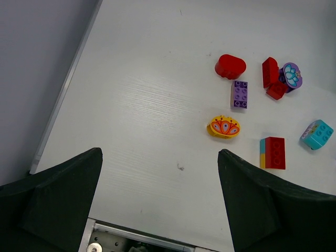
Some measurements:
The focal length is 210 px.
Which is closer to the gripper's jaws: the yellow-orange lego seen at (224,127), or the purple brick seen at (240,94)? The yellow-orange lego is the nearer one.
